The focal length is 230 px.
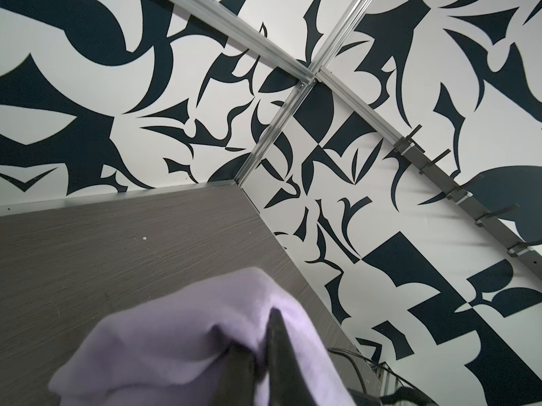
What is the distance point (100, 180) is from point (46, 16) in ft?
0.963

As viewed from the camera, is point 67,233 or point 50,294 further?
point 67,233

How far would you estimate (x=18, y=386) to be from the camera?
265mm

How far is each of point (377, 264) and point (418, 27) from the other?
0.577 meters

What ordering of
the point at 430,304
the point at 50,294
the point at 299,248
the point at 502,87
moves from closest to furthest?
the point at 50,294 → the point at 502,87 → the point at 430,304 → the point at 299,248

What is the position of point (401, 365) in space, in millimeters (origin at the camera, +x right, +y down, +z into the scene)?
(369, 432, 686)

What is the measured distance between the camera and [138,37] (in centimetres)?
33.4

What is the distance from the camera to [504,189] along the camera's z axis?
0.523 metres

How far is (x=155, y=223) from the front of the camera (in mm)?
520

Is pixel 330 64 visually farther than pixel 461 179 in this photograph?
Yes

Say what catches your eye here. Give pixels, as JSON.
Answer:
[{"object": "cloth", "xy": [172, 337]}]

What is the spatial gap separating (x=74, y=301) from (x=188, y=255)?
8.49 inches

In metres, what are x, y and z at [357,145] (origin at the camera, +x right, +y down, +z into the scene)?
(0.247, -0.155, 0.662)

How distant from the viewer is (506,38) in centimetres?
48.6

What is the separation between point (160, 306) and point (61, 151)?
0.447 meters

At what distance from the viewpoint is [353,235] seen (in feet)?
2.309

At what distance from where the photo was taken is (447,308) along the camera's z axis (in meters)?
0.609

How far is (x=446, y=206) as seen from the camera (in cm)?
57.8
